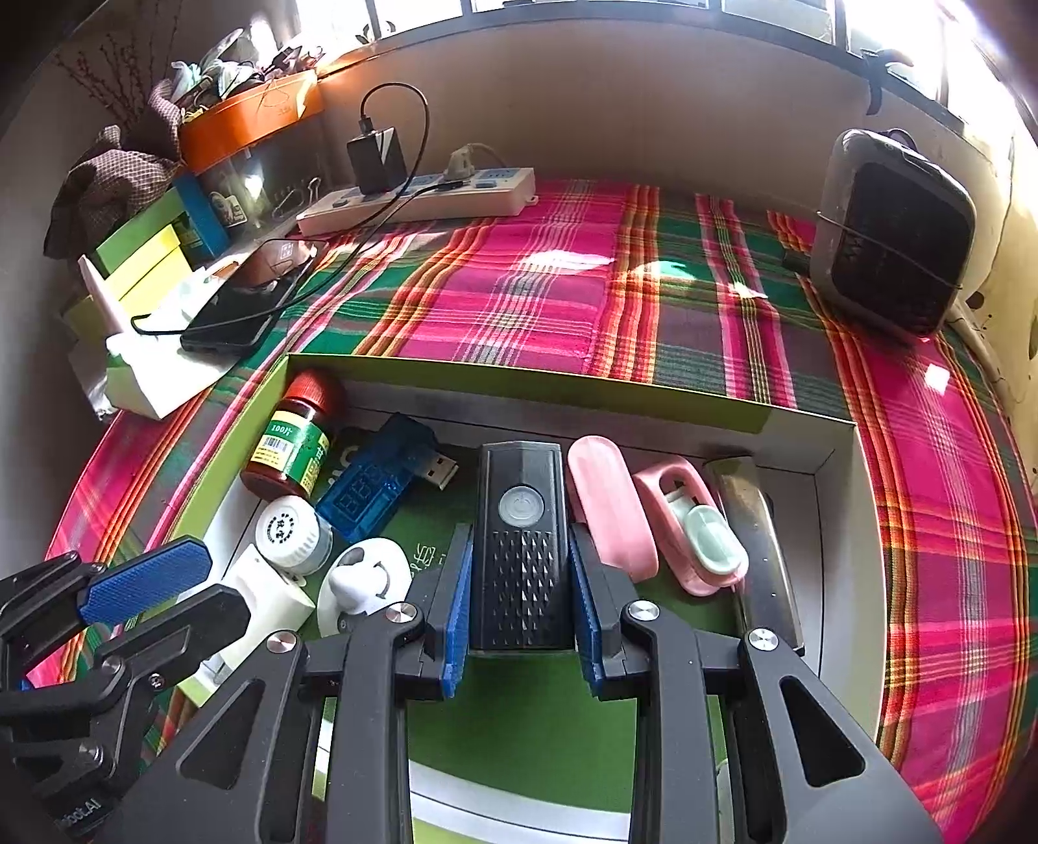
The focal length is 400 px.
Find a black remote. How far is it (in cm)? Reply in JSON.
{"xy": [520, 572], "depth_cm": 10.1}
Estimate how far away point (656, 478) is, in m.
0.12
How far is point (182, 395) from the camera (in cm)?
19.1
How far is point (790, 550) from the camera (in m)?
0.12
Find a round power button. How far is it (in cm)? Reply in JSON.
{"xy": [520, 508], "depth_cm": 11.2}
